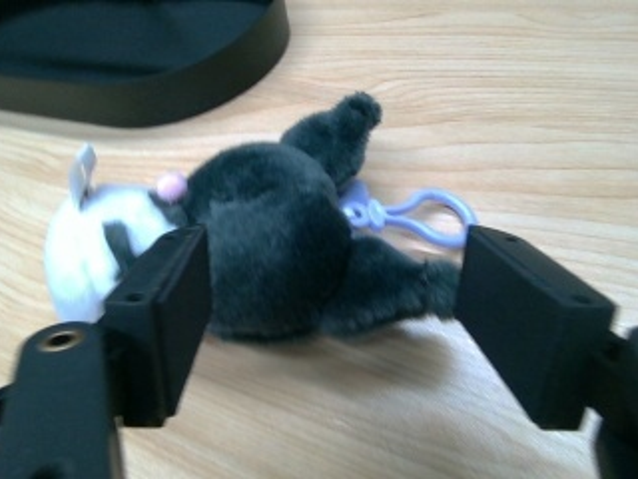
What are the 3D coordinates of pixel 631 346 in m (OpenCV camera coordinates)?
(0.047, 0.016, 0.067)

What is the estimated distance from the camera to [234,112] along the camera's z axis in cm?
23.6

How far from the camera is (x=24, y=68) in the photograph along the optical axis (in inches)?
11.99

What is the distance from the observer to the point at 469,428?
0.128 metres

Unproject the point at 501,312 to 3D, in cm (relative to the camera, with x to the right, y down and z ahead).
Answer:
(3.6, 1.4, 8.8)

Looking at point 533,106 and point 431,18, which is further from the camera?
point 431,18

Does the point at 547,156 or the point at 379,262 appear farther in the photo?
the point at 547,156

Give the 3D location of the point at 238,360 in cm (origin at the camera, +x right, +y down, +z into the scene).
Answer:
(-2.8, 4.2, 15.0)

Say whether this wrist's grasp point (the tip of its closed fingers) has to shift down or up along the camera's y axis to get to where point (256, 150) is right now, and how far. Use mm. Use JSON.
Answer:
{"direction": "up", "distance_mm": 36}

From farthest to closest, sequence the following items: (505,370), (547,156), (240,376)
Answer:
(547,156)
(240,376)
(505,370)

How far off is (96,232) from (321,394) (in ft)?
0.282

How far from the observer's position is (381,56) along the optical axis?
24.6 centimetres

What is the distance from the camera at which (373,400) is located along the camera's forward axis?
13.6 cm

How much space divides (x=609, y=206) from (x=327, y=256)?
114 millimetres

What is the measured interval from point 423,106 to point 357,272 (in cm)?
12.1

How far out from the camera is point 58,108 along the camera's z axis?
0.250 m

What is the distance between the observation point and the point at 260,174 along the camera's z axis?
0.132 meters

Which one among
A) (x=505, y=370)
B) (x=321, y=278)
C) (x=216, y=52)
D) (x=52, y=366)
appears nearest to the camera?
(x=52, y=366)

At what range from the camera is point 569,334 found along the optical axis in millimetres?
72

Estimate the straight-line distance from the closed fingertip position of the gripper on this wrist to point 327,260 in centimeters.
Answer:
1.3

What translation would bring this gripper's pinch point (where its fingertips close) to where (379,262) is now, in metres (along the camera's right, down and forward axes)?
(0.014, -0.002, 0.015)

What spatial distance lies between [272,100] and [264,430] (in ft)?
0.560

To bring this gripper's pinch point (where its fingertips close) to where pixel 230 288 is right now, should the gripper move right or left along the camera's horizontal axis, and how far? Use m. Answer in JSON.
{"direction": "left", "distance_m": 0.029}

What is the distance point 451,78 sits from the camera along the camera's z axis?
0.224 metres

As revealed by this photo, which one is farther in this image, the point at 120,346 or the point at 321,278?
the point at 321,278

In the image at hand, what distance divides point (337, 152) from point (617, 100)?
13.6 centimetres

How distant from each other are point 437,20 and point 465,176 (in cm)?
12.8
